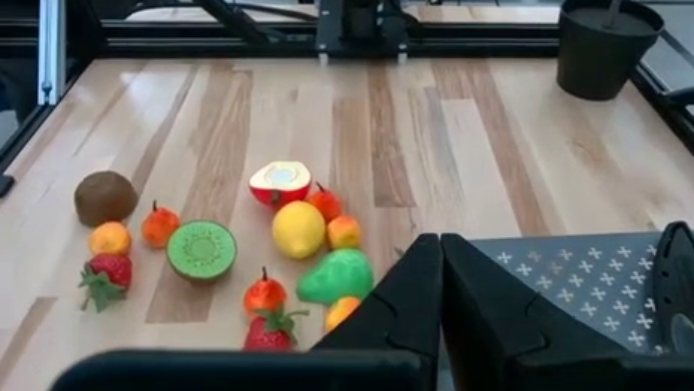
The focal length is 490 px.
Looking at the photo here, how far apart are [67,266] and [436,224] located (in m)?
0.31

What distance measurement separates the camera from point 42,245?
438 mm

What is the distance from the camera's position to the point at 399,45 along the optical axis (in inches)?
25.51

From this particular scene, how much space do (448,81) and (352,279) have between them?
351 millimetres

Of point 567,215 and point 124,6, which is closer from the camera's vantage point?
point 567,215

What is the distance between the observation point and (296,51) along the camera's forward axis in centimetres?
66.3

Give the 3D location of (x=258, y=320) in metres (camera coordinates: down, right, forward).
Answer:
(0.086, -0.060, 0.347)

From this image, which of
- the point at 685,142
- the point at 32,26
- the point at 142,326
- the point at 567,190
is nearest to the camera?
the point at 142,326

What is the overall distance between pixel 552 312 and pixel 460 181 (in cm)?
42.8

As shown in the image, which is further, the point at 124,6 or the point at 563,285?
the point at 124,6

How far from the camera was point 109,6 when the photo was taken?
74.9 centimetres

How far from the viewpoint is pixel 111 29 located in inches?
27.02

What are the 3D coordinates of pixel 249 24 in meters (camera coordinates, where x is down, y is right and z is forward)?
(-0.228, -0.128, 0.648)

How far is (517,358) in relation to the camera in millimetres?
56

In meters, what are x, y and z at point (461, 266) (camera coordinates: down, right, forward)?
(0.012, 0.020, 0.084)

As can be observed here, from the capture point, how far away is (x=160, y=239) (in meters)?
0.42

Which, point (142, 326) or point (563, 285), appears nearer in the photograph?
point (563, 285)

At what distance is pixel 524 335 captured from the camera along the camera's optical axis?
0.06 meters

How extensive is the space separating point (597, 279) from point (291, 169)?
0.29 metres

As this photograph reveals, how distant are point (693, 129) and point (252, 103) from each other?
1.694 feet

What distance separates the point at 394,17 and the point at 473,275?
64.3 centimetres

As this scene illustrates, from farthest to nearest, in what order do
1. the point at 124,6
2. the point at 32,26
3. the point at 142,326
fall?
1. the point at 124,6
2. the point at 32,26
3. the point at 142,326

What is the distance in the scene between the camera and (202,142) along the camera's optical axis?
21.16 inches
